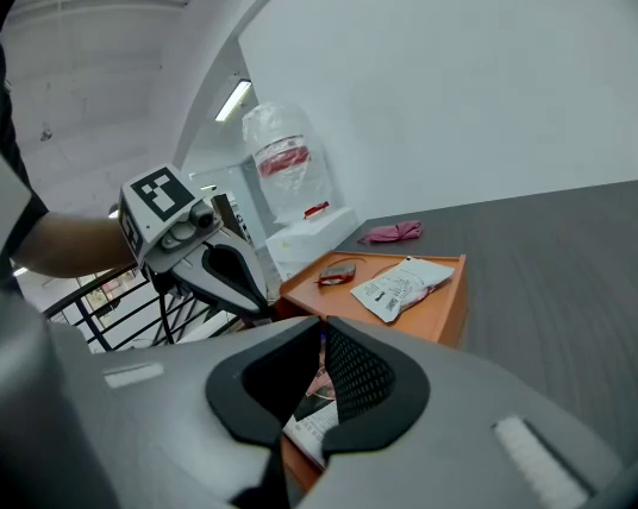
the spot at (485, 310) camera depth	7.1 inches.
camera range to the spot at (448, 199)	20.3 inches.
the spot at (210, 82) distance from viewpoint	36.3 inches.
camera depth of the spot at (427, 149)	18.5 inches.
the spot at (293, 243) depth estimate	23.6 inches.
depth of the spot at (404, 219)	23.4 inches.
the spot at (385, 152) → the spot at (427, 149) length	6.0 inches.
